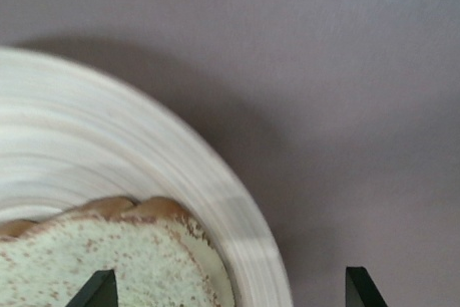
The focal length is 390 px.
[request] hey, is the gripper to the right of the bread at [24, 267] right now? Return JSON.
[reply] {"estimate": true}
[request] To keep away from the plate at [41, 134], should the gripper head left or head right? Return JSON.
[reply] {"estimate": "right"}
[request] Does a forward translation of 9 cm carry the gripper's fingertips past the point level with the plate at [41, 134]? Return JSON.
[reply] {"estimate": true}
